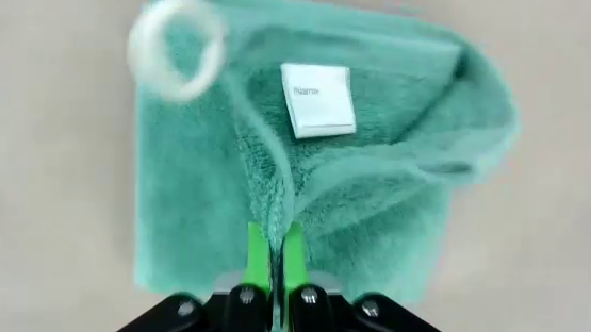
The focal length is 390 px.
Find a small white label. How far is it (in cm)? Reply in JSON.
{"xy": [318, 98], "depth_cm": 19.5}
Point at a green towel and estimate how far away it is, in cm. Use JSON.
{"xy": [224, 165], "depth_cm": 19.8}
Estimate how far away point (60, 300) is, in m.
0.216
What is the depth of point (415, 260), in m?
0.243
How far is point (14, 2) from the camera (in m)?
0.182
